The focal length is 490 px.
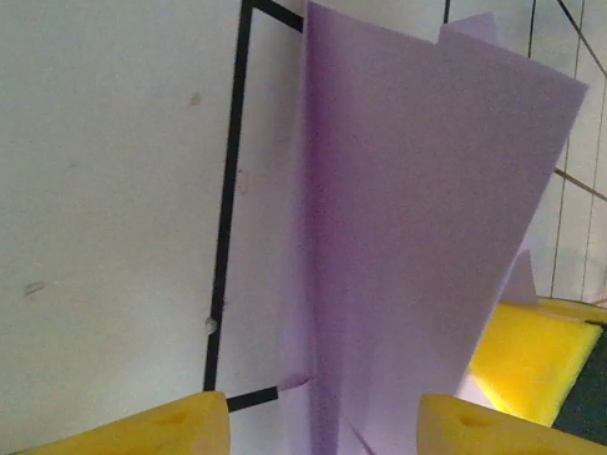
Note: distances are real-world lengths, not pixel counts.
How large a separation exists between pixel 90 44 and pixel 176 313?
2.24 inches

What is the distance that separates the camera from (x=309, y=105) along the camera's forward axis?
135 mm

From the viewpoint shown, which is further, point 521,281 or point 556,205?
point 556,205

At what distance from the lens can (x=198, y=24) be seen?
0.11 m

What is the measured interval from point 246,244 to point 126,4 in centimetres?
5.8

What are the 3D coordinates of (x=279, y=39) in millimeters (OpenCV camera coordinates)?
(-6, -48, 127)

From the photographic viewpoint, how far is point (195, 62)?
109mm

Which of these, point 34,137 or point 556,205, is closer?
point 34,137

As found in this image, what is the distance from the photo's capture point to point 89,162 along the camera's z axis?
0.09m

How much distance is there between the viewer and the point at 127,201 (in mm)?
99

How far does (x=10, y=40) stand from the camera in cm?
8.2

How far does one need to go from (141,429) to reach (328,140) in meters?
0.09

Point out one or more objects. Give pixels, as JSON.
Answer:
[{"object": "plane", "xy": [416, 248]}]

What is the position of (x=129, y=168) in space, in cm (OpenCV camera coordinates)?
(-3.5, -1.2, 9.9)

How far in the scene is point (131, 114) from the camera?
9.9 centimetres

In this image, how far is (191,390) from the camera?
115 mm

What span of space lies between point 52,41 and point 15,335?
2.03 inches
